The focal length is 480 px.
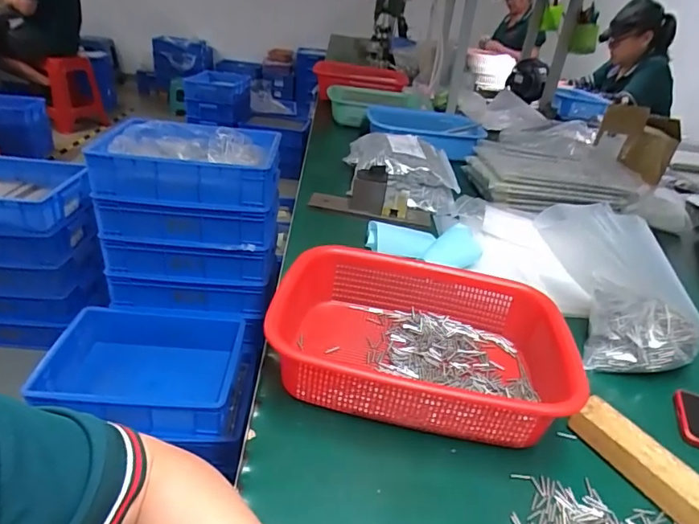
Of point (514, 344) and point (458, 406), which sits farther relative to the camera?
point (514, 344)

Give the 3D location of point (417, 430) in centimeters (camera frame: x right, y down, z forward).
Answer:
(6.2, 15.2, 43.1)

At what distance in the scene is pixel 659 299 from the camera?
1.737ft

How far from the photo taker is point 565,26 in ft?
4.62

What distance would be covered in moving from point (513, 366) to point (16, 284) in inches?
54.24

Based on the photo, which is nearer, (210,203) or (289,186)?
(210,203)

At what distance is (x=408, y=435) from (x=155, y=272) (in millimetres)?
918

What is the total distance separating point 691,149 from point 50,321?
191.4 centimetres

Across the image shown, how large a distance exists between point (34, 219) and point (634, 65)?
2062mm

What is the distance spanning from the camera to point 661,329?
21.12 inches

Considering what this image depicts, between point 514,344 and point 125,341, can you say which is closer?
point 514,344

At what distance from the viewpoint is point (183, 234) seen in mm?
1123

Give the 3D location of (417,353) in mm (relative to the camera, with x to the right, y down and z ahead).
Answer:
(73, 98, 511)

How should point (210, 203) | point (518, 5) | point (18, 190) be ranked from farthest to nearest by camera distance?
point (518, 5), point (18, 190), point (210, 203)

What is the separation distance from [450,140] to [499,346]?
72.9cm

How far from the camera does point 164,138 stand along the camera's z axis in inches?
47.83

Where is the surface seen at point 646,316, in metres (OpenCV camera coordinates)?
(0.333, 0.061, 0.536)

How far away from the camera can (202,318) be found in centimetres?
123.3

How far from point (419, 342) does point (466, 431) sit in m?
0.13

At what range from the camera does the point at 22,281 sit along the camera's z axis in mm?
1332

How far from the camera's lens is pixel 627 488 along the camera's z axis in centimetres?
40.6

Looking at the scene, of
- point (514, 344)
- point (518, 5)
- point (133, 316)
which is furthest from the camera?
point (518, 5)

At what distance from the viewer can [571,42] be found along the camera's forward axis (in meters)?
1.42
